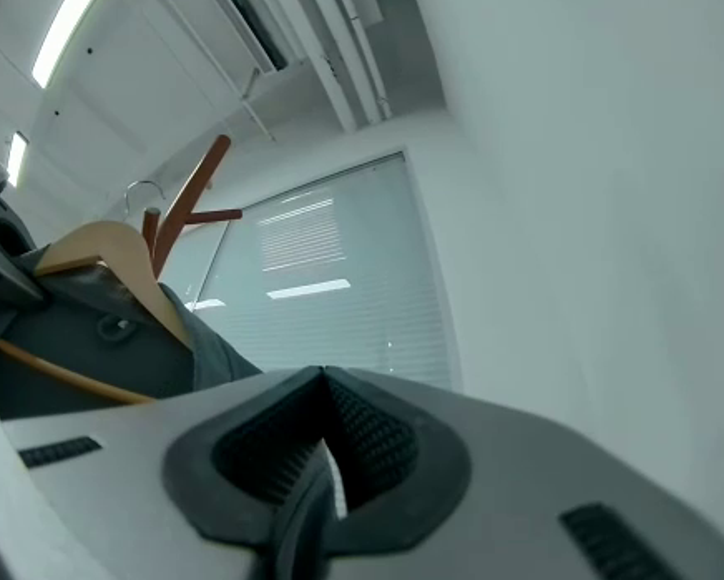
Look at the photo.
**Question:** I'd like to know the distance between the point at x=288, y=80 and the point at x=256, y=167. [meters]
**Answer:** 0.729m

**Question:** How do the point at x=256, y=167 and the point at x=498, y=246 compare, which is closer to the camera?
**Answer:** the point at x=498, y=246

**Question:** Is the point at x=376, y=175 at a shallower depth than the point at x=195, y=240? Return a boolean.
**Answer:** true

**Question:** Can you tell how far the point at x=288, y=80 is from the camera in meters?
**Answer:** 1.375m

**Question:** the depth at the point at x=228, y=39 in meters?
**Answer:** 1.052m

